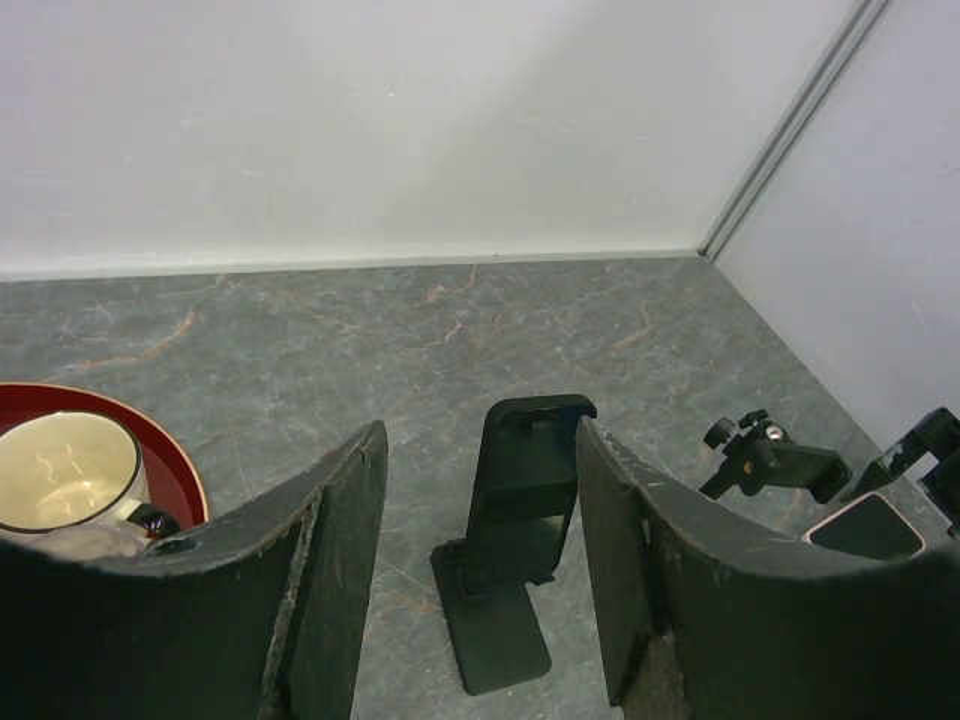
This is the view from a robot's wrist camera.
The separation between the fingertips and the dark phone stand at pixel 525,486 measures 239 mm.
